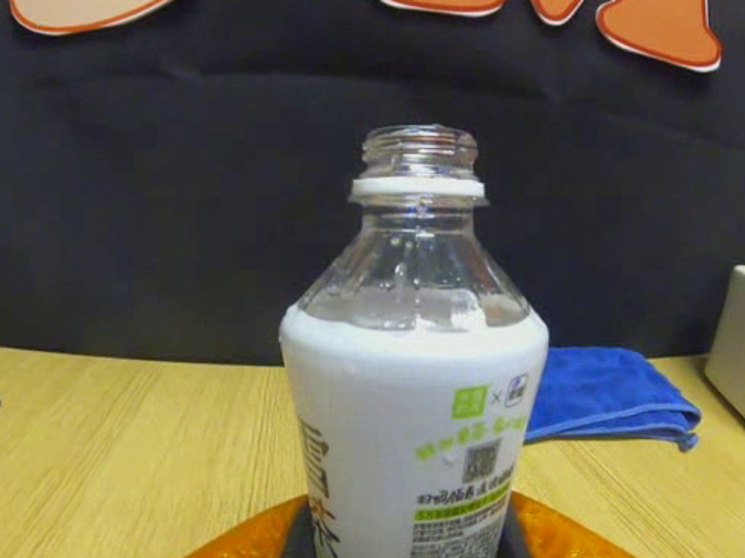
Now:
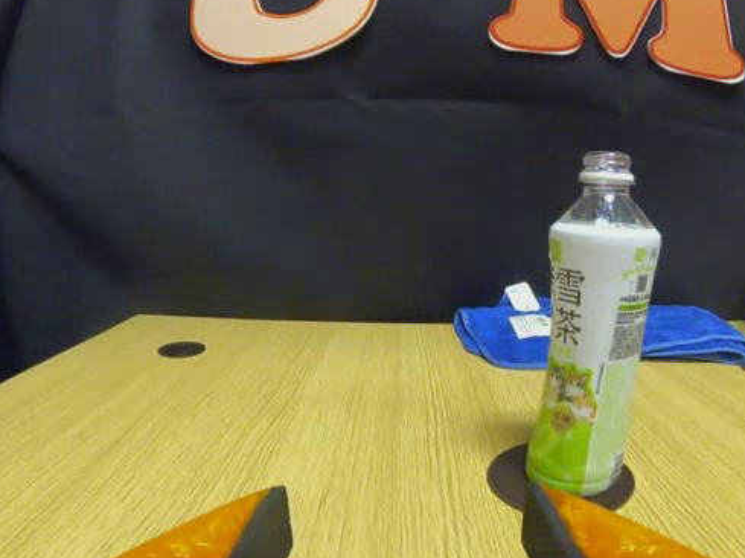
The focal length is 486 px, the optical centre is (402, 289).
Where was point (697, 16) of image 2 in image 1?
out of view
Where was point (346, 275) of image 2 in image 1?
[173, 304]
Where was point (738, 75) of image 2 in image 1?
[711, 62]
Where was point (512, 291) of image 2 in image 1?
hidden
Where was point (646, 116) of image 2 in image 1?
[582, 106]
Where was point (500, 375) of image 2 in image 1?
hidden
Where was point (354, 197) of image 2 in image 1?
[178, 205]
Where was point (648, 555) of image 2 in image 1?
on the gripper
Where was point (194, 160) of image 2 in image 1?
[3, 158]
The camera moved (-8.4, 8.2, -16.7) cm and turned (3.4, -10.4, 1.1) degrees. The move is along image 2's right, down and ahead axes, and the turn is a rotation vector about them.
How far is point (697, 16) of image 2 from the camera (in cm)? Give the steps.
Same point in image 1: out of view, so can't triangulate
Estimated depth ≈ 52.2 cm
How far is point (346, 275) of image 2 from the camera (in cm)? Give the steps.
Same point in image 1: (173, 304)
Lens distortion: too large to triangulate
Estimated depth ≈ 73.7 cm
